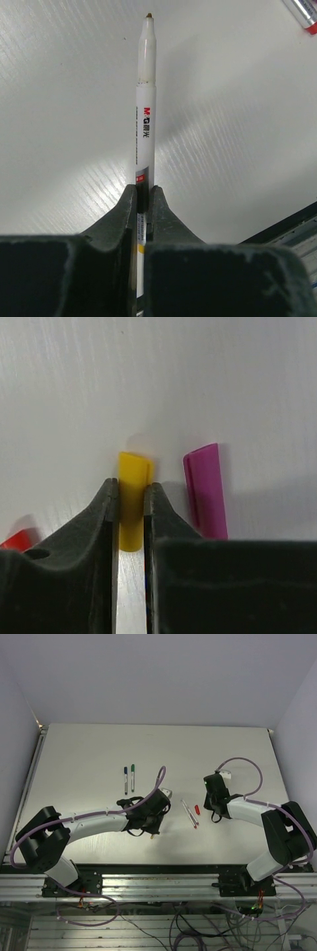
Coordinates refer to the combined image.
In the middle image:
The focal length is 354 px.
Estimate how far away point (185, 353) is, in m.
0.142
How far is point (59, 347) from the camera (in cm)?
14.4
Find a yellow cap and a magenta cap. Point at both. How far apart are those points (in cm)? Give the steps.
Yellow cap: at (134, 471), depth ≈ 14.4 cm
Magenta cap: at (205, 490), depth ≈ 14.3 cm
Difference in the image plane ≈ 3.0 cm
Depth difference = 14.4 - 14.3 = 0.1 cm
Straight-line distance = sqrt(difference in the image plane^2 + depth difference^2) = sqrt(3.0^2 + 0.1^2) = 3.0 cm
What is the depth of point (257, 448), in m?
0.147
